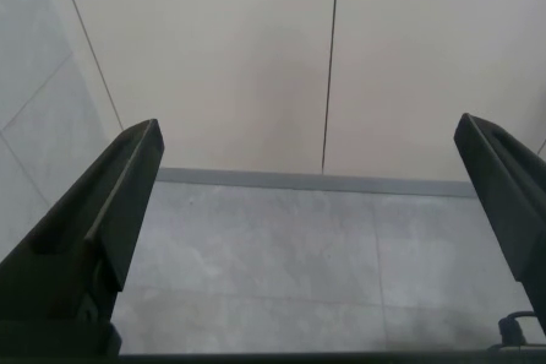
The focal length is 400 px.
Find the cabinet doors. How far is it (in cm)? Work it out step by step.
Pixel: (258, 33)
Opposite edges: (93, 48), (329, 48)
Span in the image = 329 − 93 = 236 px
Physical span ≈ 40.7 cm
Depth = focal length × physical span ÷ span in the image = 400 × 40.7 ÷ 236 = 69.0 cm
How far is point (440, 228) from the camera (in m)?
0.913
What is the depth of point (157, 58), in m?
0.686
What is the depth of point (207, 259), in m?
0.885
